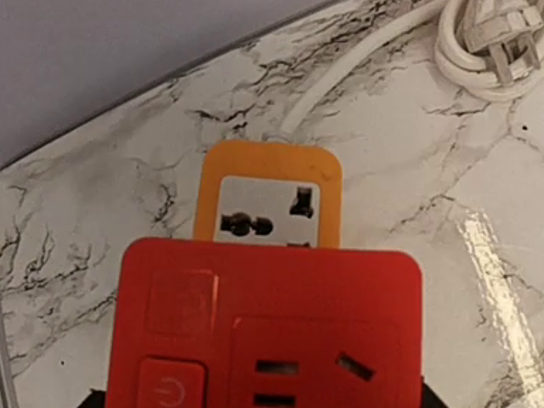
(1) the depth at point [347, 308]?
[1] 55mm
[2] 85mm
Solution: 2
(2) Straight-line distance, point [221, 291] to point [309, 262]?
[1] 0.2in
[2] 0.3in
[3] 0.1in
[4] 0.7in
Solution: 4
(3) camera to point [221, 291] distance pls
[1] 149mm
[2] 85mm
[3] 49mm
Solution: 2
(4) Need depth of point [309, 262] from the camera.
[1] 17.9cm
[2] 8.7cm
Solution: 2
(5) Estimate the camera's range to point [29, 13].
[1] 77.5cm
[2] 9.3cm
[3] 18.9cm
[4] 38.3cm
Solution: 3
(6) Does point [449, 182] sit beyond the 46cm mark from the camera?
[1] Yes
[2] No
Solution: 2
